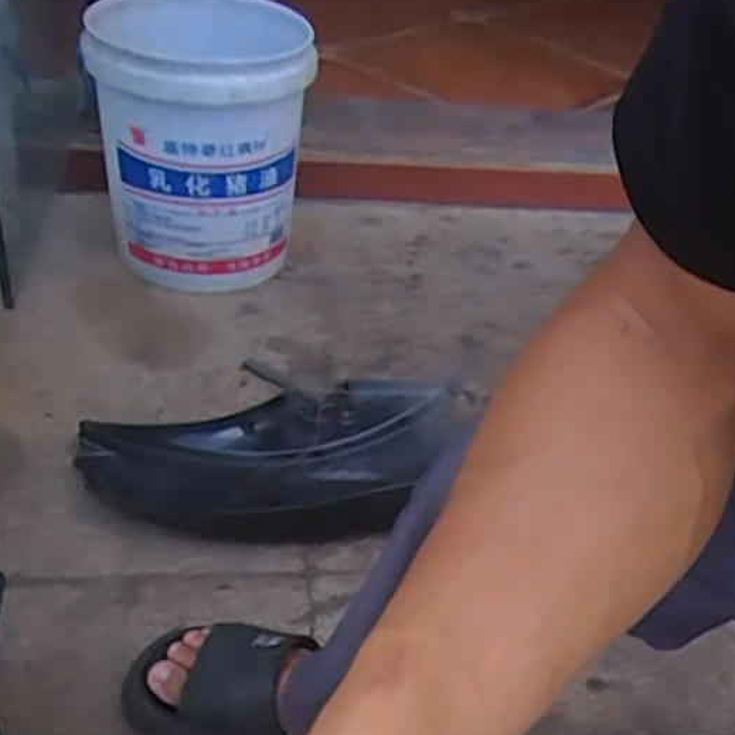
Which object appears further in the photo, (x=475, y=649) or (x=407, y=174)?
(x=407, y=174)

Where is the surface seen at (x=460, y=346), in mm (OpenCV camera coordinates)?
(126, -28, 1185)

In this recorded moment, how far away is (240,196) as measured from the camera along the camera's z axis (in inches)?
44.24

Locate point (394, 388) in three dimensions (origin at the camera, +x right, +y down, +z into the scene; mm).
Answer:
(31, 25, 1017)

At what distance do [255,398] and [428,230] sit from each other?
1.688ft

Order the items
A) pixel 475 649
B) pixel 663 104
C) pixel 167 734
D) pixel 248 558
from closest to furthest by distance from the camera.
pixel 475 649 → pixel 663 104 → pixel 167 734 → pixel 248 558

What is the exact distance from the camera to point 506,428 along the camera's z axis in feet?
1.021

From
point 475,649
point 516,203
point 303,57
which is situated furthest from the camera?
point 516,203

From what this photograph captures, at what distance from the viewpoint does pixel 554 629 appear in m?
0.274

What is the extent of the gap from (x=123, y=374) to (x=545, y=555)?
2.765ft

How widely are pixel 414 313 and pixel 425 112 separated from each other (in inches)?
15.88

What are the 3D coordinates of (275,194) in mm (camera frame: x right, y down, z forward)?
(-122, -228, 1169)

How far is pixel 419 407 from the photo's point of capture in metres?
1.032

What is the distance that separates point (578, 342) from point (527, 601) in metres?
0.098

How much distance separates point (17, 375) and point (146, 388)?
0.145 meters

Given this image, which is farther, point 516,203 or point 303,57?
point 516,203

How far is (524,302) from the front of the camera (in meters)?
1.296

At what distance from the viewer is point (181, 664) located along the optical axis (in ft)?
2.313

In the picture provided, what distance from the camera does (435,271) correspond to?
1.334m

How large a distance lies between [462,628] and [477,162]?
1.263 meters

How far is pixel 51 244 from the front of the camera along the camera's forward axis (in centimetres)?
131.6

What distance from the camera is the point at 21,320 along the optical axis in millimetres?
1049

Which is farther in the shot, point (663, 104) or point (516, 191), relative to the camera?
point (516, 191)
